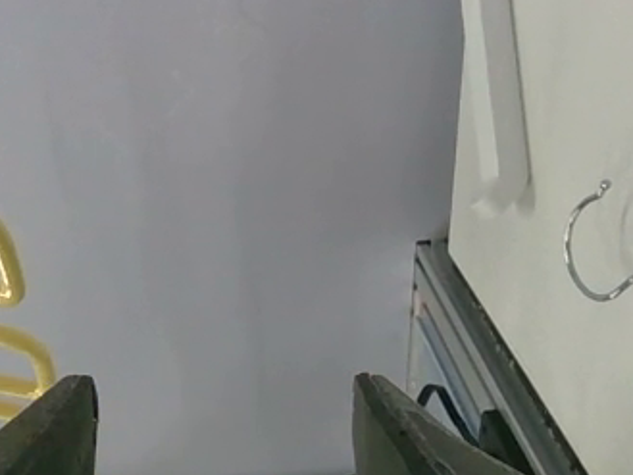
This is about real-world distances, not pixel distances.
Please estimate how far pixel [557, 402] lies from pixel [99, 191]. No need to be exact.
Answer:
roughly 41cm
Say whether pixel [112, 31] is located less than 40cm from the camera that shot this.
Answer:
no
Report the depth value at pixel [183, 310]. No need to be exact.
Answer:
roughly 77cm
Estimate the camera's range to pixel [99, 191]. No need to be exact.
Answer:
roughly 70cm
What distance is pixel [478, 408] from the camera at? No need to be exact.
Answer:
roughly 64cm
Now determine: pixel [345, 168] or pixel [557, 402], which is farther from the camera?
Answer:
pixel [345, 168]
how far pixel [112, 31] from pixel [345, 168]
No need to be exact.
Answer:
roughly 23cm
